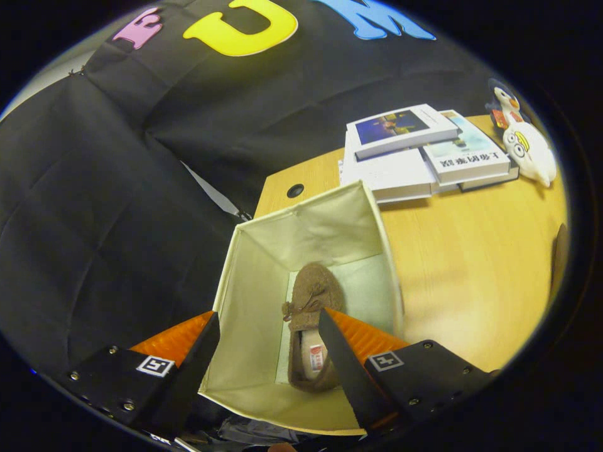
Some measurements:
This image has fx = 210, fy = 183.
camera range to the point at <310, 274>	319 millimeters
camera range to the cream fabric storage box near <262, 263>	317 millimeters
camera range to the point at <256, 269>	299 millimeters
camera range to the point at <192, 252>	722 millimeters
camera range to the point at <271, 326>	295 millimeters
